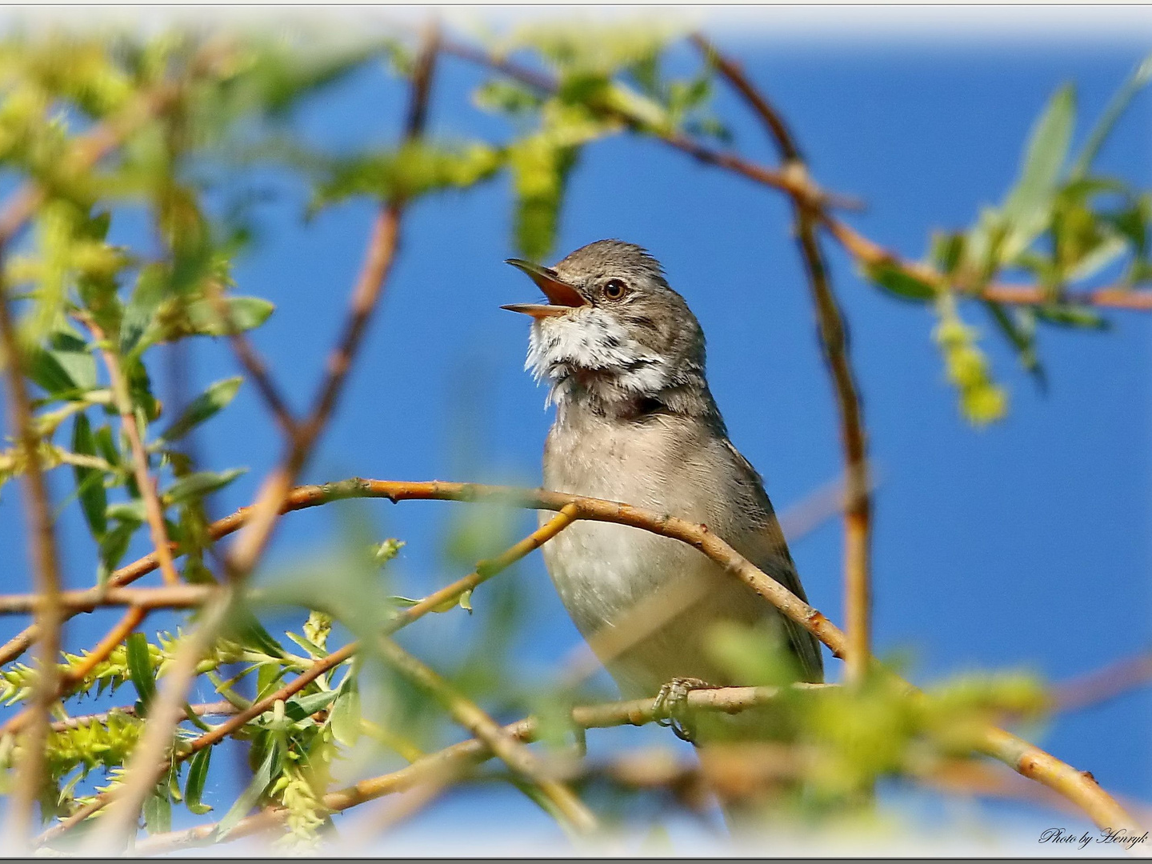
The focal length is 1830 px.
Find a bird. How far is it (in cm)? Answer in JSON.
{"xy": [653, 468], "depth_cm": 33.9}
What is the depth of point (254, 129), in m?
0.15
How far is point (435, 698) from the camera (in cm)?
15.5
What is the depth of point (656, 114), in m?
0.16
